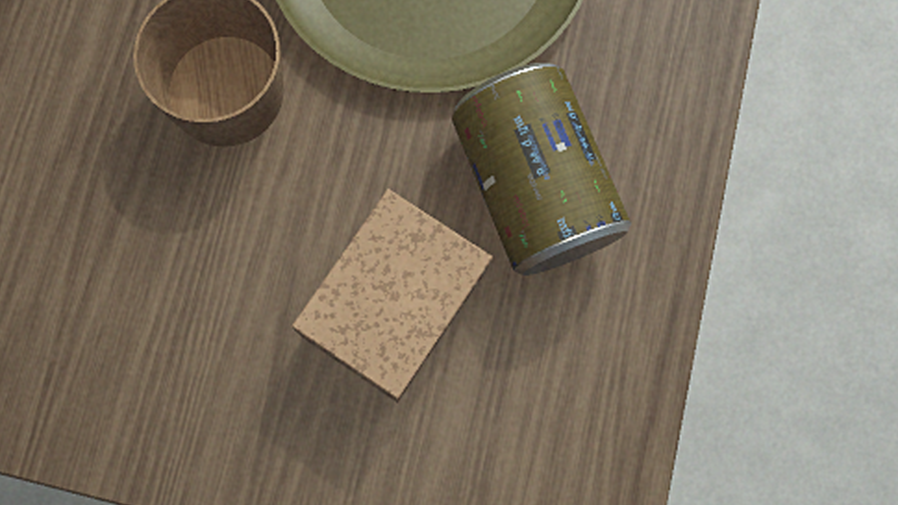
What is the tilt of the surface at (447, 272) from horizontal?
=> ~0 degrees
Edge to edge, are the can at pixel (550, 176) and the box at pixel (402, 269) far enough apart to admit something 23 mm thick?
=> no
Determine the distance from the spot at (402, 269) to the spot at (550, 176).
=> ~98 mm
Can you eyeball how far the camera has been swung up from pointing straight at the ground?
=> ~12 degrees
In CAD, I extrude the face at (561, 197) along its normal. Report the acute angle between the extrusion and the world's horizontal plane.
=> ~85 degrees
